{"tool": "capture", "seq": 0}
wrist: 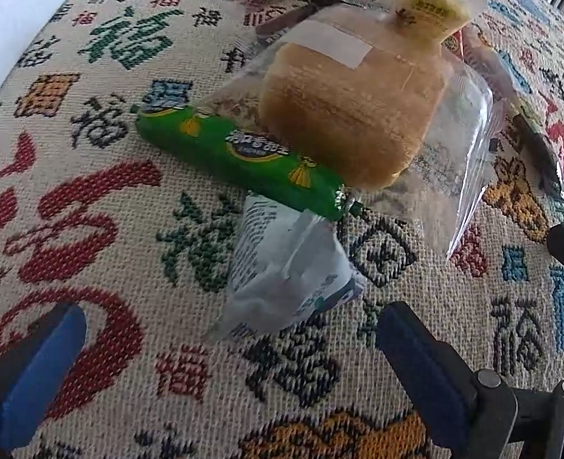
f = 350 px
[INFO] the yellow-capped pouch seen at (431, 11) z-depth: 12.5 cm.
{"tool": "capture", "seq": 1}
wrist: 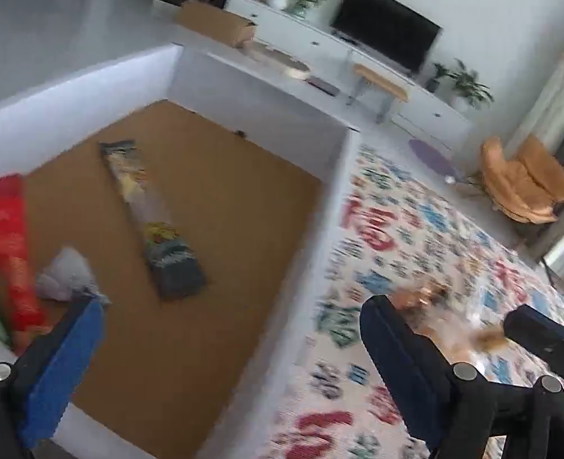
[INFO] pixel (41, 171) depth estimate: 29.7 cm.
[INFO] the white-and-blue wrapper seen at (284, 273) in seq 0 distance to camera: 9.5 cm.
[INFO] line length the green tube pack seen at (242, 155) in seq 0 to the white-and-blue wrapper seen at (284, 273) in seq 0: 5.4 cm.
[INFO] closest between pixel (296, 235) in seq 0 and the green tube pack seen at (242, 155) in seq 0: Pixel (296, 235) in seq 0.
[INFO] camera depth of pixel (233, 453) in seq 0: 10.3 cm.
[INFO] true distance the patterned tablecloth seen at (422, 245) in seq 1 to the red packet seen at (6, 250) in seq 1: 54.6 cm.
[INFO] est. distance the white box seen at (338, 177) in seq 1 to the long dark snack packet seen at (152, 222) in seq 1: 19.4 cm.
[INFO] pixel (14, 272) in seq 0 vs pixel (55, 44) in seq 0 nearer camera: Pixel (14, 272) in seq 0.
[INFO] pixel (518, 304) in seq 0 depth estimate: 14.6 cm.
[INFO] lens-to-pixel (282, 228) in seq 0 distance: 11.0 cm.
